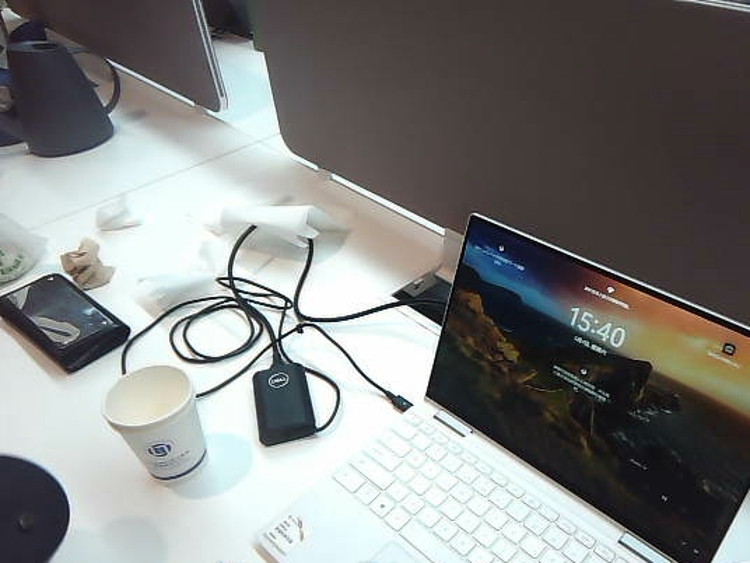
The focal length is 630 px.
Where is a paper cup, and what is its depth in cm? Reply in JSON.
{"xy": [157, 419], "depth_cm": 52.6}
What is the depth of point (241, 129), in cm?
119.6
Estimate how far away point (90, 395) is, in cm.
67.2
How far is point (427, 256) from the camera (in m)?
0.856
